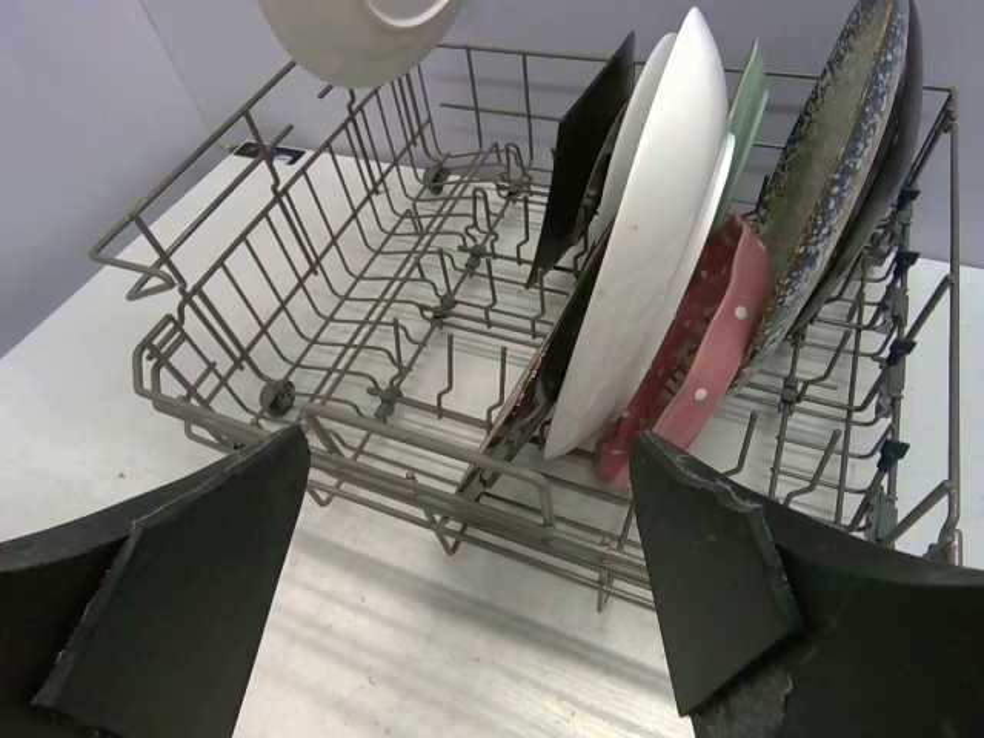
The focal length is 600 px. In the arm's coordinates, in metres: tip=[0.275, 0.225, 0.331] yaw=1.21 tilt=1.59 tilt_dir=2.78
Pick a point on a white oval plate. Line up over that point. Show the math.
White oval plate: at (349, 42)
Going straight down, the gripper lands at: (549, 713)
Error right in the image ≈ -0.077 m
Error up in the image ≈ 0.281 m
Image right, in the arm's axes = (cos(yaw), sin(yaw)) = (cos(1.21), sin(1.21)) = (0.353, 0.936)
Image up, in the arm's axes = (-sin(yaw), cos(yaw)) = (-0.936, 0.353)
Move = error right × image right + error up × image up = -0.077 × (0.353, 0.936) + 0.281 × (-0.936, 0.353) = (-0.290, 0.027) m
New position = tip + move = (0.275, 0.225) + (-0.290, 0.027) = (-0.015, 0.252) m
Length of the move = √((-0.290)² + 0.027²) = 0.291 m
Lined up to begin with (within 0.02 m)? 0.291 ≥ 0.02, so no
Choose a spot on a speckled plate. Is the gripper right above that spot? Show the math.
Speckled plate: at (815, 214)
Going straight down, the gripper lands at: (549, 713)
Error right in the image ≈ 0.145 m
Error up in the image ≈ 0.148 m
Image right, in the arm's axes = (cos(yaw), sin(yaw)) = (cos(1.21), sin(1.21)) = (0.353, 0.936)
Image up, in the arm's axes = (-sin(yaw), cos(yaw)) = (-0.936, 0.353)
Move = error right × image right + error up × image up = 0.145 × (0.353, 0.936) + 0.148 × (-0.936, 0.353) = (-0.087, 0.188) m
New position = tip + move = (0.275, 0.225) + (-0.087, 0.188) = (0.188, 0.413) m
Length of the move = √((-0.087)² + 0.188²) = 0.207 m
Lined up (within 0.02 m)? 0.207 ≥ 0.02, so no
